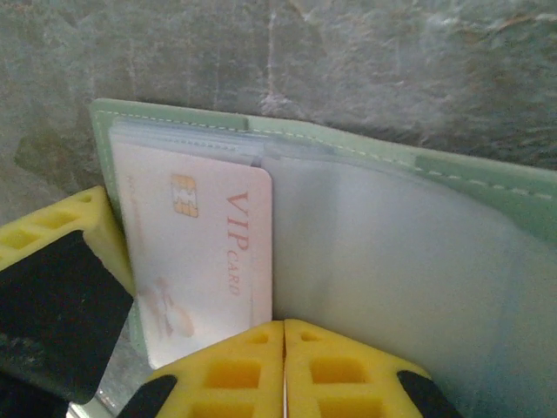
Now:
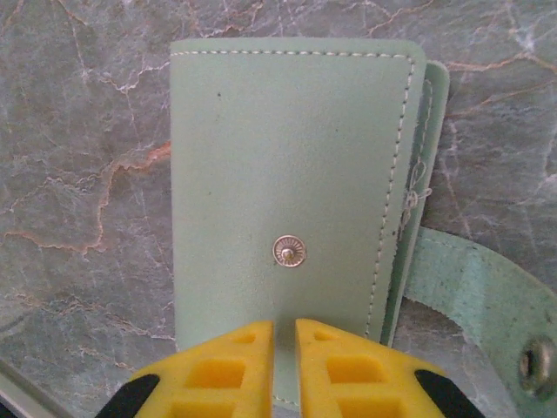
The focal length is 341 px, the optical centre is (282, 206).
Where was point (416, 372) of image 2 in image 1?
on the gripper
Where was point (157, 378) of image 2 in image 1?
on the gripper
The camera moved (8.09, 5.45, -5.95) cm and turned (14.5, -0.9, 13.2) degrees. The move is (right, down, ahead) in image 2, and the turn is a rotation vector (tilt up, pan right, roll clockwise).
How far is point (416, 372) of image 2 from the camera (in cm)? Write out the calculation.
Same point in image 1: it moves with the camera, so can't triangulate
Depth ≈ 6.3 cm
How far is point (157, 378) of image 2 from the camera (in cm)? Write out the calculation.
Same point in image 1: it moves with the camera, so can't triangulate
Depth ≈ 6.3 cm
